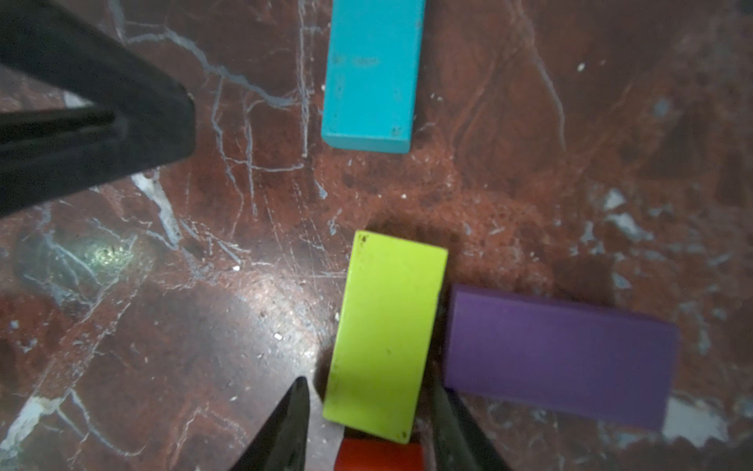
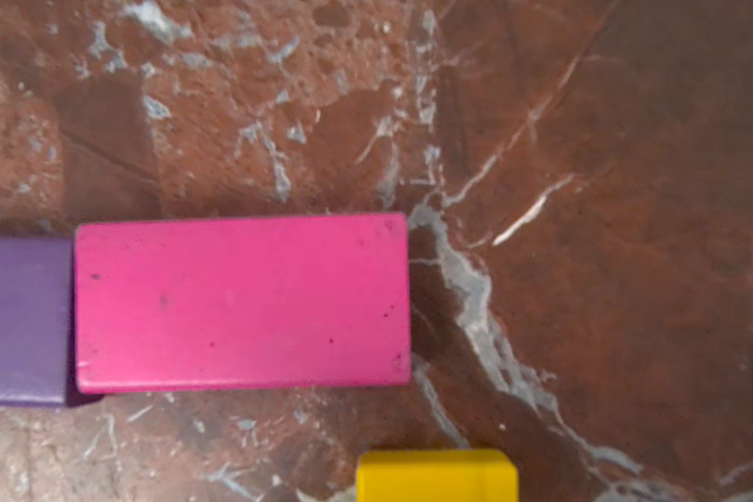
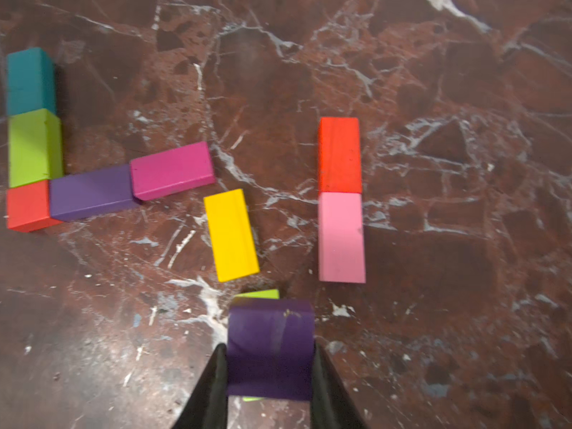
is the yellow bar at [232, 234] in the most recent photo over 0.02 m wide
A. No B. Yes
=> B. Yes
